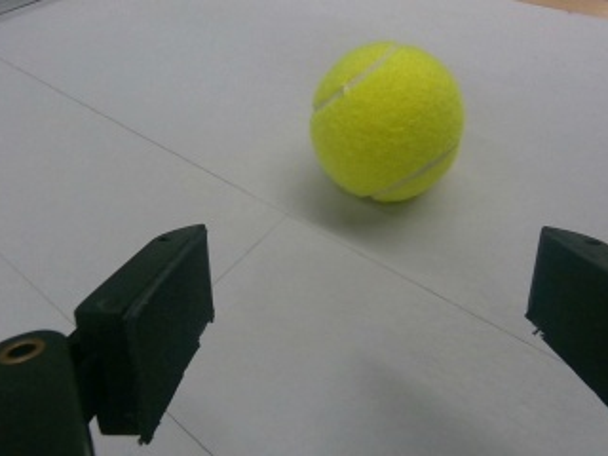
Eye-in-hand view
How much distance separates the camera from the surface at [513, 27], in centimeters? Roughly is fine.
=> Around 31 cm.
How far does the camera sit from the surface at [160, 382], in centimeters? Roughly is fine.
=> The surface at [160, 382] sits about 8 cm away.
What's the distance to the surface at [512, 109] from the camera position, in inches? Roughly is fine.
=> 9 in.
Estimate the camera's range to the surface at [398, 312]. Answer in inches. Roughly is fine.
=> Roughly 6 in from the viewpoint.
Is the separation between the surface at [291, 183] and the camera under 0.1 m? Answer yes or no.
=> No
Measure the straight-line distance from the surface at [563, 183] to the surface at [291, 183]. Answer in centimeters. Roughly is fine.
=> Best guess: 14 cm.
